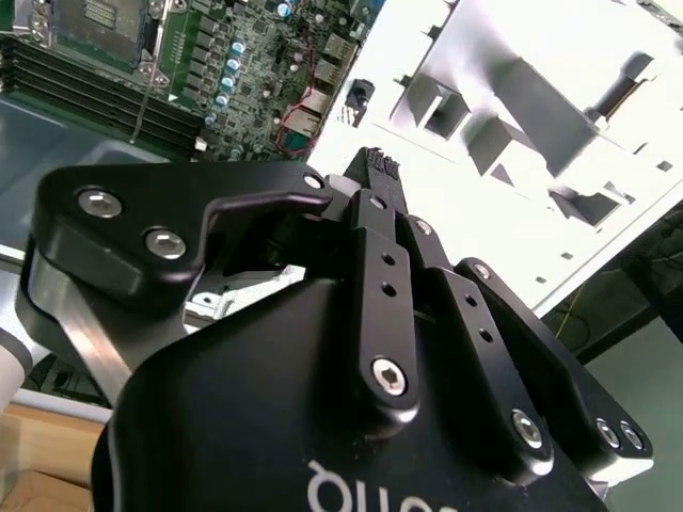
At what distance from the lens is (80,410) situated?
1.001 meters

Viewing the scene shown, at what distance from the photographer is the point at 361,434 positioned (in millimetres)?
67

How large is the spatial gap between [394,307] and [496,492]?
0.121 feet

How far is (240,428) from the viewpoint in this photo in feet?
0.192

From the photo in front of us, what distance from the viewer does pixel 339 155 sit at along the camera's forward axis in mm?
188

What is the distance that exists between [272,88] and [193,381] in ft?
0.961

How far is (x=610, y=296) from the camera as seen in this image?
5.360 ft

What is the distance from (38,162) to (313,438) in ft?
1.044

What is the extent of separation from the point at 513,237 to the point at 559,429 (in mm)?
366

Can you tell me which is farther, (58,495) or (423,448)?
(58,495)

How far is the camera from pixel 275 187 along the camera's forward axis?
0.108 meters

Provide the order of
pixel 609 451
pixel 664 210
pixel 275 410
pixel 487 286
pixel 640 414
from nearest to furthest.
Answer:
pixel 275 410 → pixel 609 451 → pixel 487 286 → pixel 664 210 → pixel 640 414

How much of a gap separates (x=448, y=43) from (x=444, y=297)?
26.8 centimetres

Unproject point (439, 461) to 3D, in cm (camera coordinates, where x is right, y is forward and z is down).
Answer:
(1.7, 7.0, 3.5)

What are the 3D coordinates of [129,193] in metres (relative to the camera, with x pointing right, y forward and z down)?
(-0.040, 0.080, -0.012)

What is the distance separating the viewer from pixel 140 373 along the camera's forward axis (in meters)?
0.060

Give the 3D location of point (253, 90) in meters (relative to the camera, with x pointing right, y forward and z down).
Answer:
(-0.064, 0.317, -0.123)

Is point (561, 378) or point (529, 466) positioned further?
point (561, 378)

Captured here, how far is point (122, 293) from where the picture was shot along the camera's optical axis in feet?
0.231

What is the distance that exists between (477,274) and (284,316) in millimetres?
69

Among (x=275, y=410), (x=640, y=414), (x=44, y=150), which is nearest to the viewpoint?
(x=275, y=410)

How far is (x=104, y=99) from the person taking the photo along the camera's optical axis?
320 mm
